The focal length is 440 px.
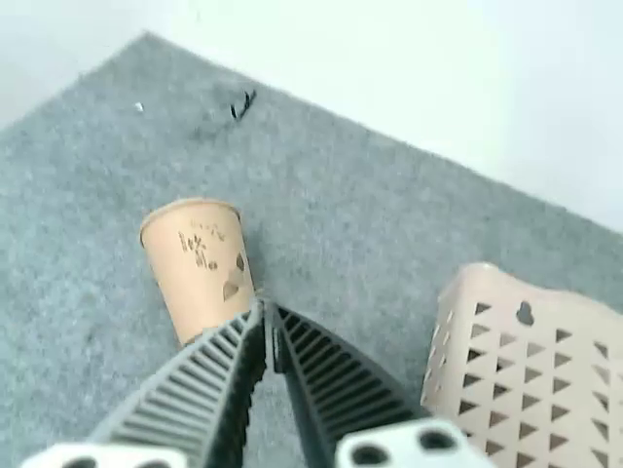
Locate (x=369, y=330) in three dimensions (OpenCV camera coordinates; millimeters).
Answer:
(52, 77, 342)

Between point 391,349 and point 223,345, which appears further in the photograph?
point 391,349

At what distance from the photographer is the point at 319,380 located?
0.298ft

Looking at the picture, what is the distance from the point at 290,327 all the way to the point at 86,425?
236 mm

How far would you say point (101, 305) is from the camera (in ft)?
1.062

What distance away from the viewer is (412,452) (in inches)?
2.70

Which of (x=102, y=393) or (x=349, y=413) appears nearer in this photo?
(x=349, y=413)

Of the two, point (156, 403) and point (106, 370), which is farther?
point (106, 370)

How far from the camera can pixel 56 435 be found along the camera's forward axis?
10.79 inches

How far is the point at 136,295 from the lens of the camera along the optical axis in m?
0.331

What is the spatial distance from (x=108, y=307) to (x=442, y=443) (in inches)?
11.80

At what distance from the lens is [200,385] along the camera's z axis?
89mm

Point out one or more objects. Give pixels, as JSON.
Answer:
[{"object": "basket", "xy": [526, 370]}]

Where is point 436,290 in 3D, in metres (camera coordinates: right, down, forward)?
(0.111, 0.049, 0.368)

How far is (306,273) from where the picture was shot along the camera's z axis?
1.180 feet

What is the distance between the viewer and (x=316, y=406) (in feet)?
0.276

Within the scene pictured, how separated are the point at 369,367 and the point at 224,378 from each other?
0.100ft

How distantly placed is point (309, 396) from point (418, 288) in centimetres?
29.5
